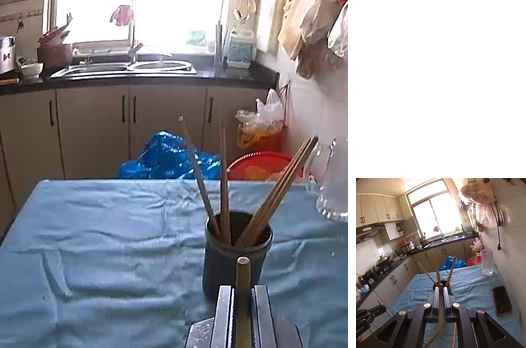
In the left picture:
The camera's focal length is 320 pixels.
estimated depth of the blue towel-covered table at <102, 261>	45.7 cm
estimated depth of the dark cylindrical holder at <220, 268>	36.2 cm
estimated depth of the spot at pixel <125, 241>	50.1 cm
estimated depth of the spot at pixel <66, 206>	58.5 cm
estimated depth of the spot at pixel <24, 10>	169.8 cm
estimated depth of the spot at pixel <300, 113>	119.3 cm
